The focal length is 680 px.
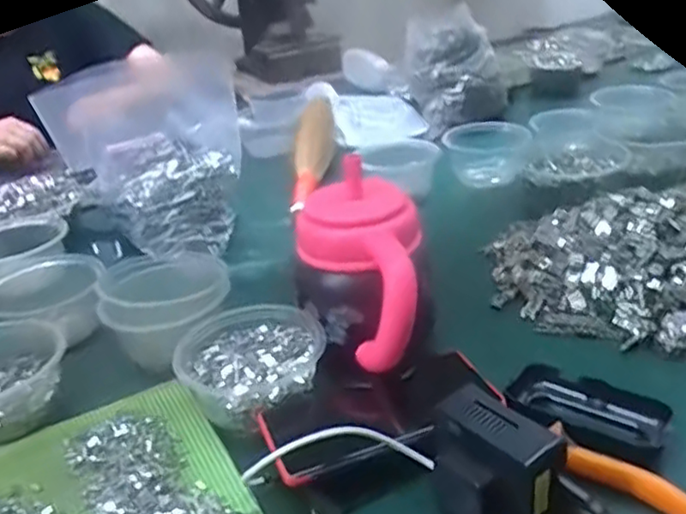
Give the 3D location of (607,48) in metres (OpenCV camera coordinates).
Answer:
(0.564, -0.446, 1.447)

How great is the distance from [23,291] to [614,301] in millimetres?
647

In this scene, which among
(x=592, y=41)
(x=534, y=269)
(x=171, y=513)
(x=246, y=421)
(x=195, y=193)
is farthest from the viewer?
(x=592, y=41)

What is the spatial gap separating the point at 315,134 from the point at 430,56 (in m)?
0.27

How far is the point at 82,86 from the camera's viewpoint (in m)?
0.91

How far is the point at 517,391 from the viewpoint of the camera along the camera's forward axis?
1.688 ft

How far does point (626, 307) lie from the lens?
60.5cm

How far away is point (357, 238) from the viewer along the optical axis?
55.7 cm

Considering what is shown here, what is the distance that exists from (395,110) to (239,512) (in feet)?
3.08

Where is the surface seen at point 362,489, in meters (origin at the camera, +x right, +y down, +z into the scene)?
(0.013, 0.154, 0.449)

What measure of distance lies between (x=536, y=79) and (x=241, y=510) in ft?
3.75

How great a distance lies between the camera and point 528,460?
1.249 ft

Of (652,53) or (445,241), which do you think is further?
(652,53)

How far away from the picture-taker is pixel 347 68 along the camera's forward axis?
153.0cm

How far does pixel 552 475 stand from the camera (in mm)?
389

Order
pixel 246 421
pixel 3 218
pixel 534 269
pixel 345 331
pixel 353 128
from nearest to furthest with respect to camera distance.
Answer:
pixel 246 421 → pixel 345 331 → pixel 534 269 → pixel 3 218 → pixel 353 128

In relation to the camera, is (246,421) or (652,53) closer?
(246,421)

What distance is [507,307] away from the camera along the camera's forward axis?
2.182 feet

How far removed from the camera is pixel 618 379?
56.9cm

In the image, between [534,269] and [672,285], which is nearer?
[672,285]

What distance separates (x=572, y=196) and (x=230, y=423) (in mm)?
488

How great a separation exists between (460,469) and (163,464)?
0.22m

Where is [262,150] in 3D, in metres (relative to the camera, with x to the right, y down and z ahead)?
(-0.153, -0.203, 1.292)
